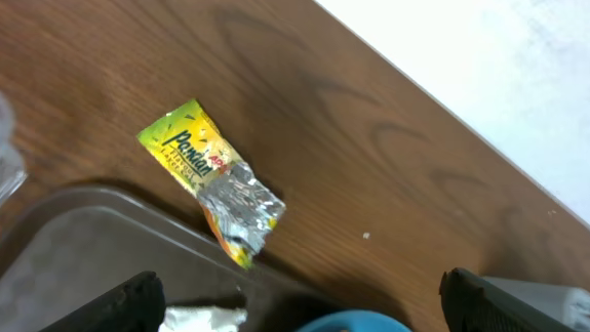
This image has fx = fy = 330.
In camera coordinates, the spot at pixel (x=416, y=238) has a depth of 375 mm.
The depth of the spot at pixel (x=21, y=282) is 212 mm.
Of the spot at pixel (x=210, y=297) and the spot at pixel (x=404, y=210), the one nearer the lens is the spot at pixel (x=210, y=297).
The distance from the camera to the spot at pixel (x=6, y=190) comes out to 208 mm.
